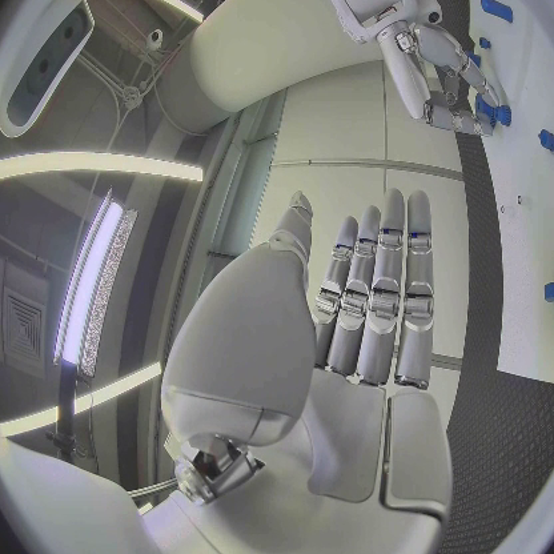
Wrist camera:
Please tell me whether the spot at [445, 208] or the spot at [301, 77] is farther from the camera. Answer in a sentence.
Seen from the camera, of the spot at [445, 208] and the spot at [301, 77] the further one is the spot at [301, 77].
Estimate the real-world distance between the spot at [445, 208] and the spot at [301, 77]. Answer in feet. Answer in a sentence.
The 3D distance between the spot at [445, 208] and the spot at [301, 77] comes to 4.2 feet.
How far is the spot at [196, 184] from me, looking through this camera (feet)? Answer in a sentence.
The distance between the lens and the spot at [196, 184] is 5.5 feet.
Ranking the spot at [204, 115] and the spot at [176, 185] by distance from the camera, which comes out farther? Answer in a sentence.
Looking at the spot at [204, 115] and the spot at [176, 185], the one further back is the spot at [176, 185].
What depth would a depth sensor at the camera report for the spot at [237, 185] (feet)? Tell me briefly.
The spot at [237, 185] is at a depth of 6.6 feet.
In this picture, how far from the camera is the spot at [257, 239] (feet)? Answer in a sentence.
Relative to the camera, the spot at [257, 239] sits at a depth of 4.1 feet.
